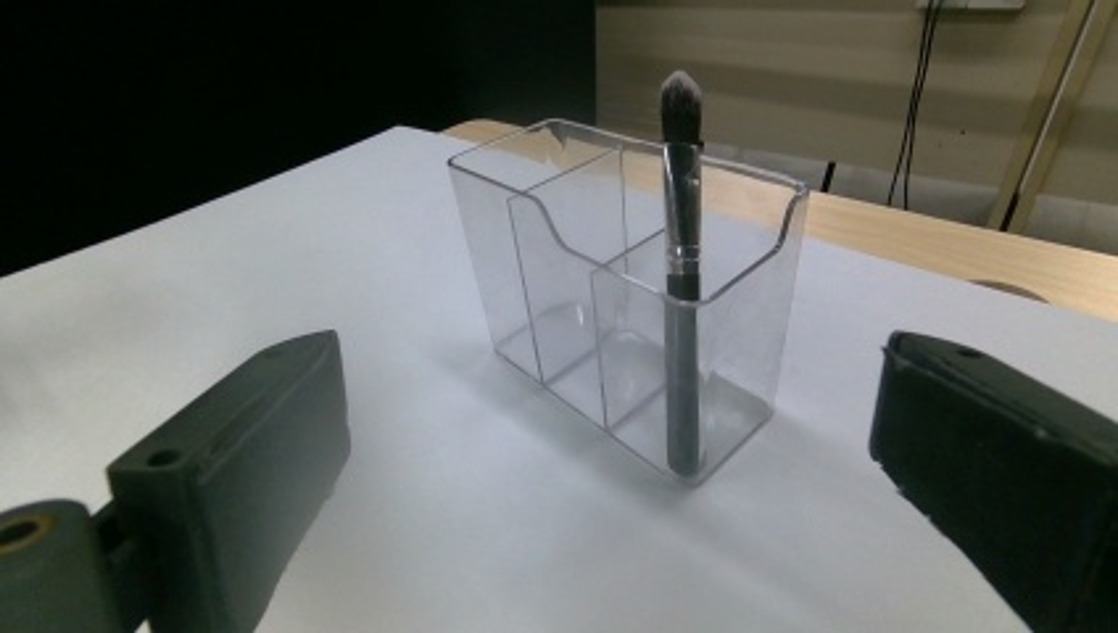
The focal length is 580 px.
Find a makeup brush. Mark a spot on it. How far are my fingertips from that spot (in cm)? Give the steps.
Where the fingertips would meet: pixel (603, 348), depth ≈ 11.2 cm
Makeup brush: pixel (681, 96), depth ≈ 19.4 cm
Forward = object depth − fingertip depth = 19.4 − 11.2 = 8.2 cm
Right of the fingertips ≈ 3.3 cm
Down from the fingertips ≈ -8.1 cm
Straight-line distance = √(forward² + right² + down²) = √(8.2² + 3.3² + (-8.1)²) = 12.0 cm
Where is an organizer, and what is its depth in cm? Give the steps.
Location: (560, 185)
Edge pixels: (473, 263), (782, 341)
Span in the image = √((782 − 473)² + (341 − 263)²) = 319 px
Real span ≈ 13.1 cm
Distance = focal length × real span / span in the image = 580 × 13.1 / 319 = 23.8 cm
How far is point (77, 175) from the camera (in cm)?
66.0
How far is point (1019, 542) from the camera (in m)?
0.07
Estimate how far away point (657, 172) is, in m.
0.23
